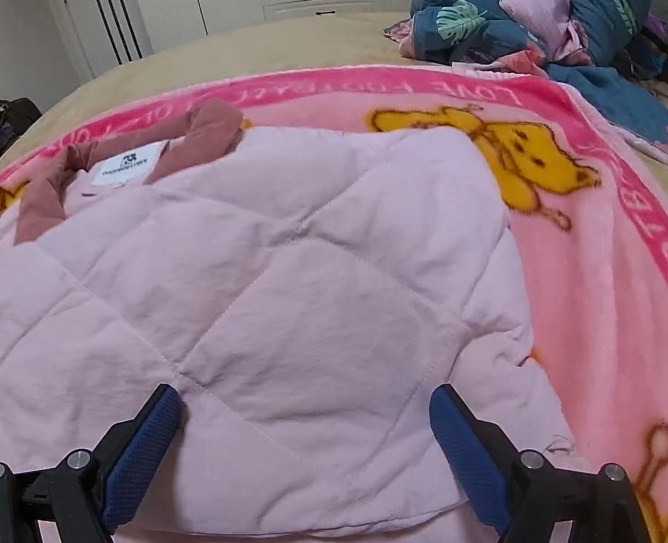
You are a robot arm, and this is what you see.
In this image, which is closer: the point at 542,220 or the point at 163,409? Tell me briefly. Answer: Going with the point at 163,409.
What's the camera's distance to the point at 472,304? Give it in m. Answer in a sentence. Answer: The depth is 0.113 meters.
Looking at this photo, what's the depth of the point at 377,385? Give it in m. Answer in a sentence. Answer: The camera is 0.099 meters from the point at 377,385.
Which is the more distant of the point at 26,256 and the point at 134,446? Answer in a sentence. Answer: The point at 26,256 sits farther back.
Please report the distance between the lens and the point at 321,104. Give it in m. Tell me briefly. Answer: Looks like 0.338 meters.
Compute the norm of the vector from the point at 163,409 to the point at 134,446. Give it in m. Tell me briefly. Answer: Roughly 0.020 meters.
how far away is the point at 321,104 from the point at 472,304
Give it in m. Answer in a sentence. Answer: The distance is about 0.303 meters.
